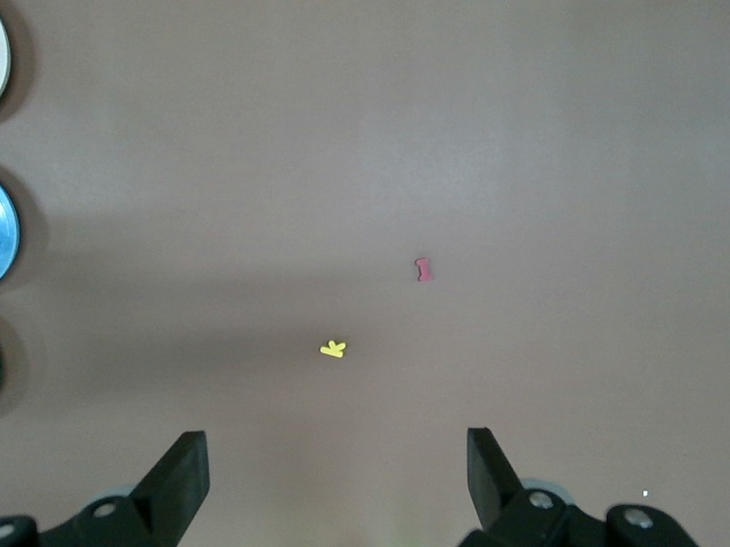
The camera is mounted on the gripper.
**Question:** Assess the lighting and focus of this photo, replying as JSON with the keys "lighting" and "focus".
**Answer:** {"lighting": "soft and indoor-looking, with a faint sheen and soft shadows on the surface", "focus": "fairly sharp"}

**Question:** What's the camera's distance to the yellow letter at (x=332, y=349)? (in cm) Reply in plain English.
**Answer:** Around 64.3 centimeters.

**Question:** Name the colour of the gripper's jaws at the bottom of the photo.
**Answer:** The jaws are black.

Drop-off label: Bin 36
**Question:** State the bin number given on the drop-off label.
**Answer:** Bin 36

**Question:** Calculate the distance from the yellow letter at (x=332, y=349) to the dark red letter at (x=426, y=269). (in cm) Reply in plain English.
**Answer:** About 17.8 centimeters, straight-line.

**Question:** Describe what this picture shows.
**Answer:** Two small coloured pieces, which look like letters, lie on a plain greyish surface in front of a gripper's dark jaws, with parts of a few round objects at the left edge.

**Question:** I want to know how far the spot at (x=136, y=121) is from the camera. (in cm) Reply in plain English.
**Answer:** Estimated at 60.6 centimeters.

